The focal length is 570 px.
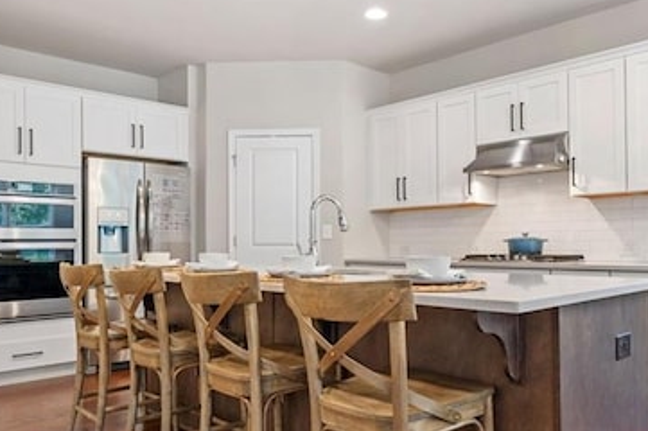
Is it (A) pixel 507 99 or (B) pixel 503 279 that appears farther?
(A) pixel 507 99

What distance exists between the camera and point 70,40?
4.99 m

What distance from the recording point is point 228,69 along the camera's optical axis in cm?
554

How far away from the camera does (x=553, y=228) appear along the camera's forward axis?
4.42m

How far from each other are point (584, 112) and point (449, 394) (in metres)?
2.98

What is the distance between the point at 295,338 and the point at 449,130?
2885mm

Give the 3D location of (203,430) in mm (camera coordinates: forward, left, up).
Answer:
(2295, 481, -865)

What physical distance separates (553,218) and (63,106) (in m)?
4.08

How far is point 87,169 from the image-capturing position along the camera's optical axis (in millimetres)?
5006

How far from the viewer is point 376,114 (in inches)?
216

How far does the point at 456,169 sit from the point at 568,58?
1194 mm

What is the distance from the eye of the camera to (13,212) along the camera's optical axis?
4.59m

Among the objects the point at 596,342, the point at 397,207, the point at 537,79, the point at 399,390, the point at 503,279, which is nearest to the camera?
the point at 399,390

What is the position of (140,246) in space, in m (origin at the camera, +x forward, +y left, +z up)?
(5.23, 1.64, -0.29)

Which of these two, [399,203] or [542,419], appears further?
[399,203]

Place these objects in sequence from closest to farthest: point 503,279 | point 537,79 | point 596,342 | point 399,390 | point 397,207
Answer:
point 399,390 → point 596,342 → point 503,279 → point 537,79 → point 397,207

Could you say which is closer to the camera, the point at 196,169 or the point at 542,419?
the point at 542,419

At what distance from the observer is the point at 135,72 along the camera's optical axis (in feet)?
19.6

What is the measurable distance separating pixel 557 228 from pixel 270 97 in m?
2.83

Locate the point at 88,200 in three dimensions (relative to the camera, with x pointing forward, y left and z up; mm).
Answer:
(4978, 1990, 122)

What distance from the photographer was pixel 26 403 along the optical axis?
396 centimetres

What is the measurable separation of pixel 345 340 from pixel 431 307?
20.7 inches

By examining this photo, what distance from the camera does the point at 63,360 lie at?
15.6 feet
